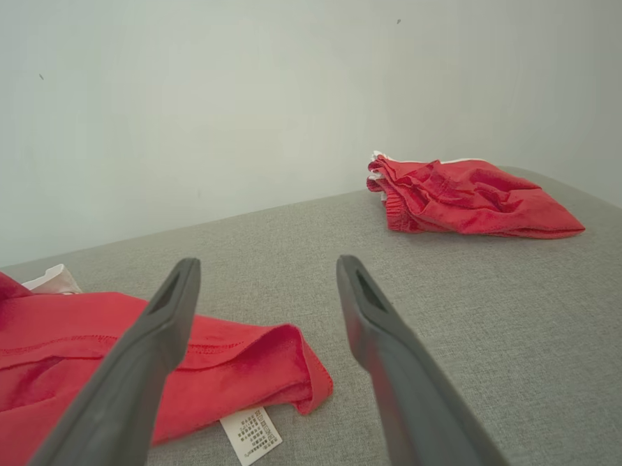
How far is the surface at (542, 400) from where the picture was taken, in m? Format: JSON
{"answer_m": 0.188}
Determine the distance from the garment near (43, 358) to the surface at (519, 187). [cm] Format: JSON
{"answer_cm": 42.4}
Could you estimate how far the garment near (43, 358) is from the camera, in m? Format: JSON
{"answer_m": 0.201}
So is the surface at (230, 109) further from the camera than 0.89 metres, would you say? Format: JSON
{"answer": false}
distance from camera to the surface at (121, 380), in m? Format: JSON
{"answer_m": 0.063}
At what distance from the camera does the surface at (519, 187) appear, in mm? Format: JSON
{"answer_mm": 350}
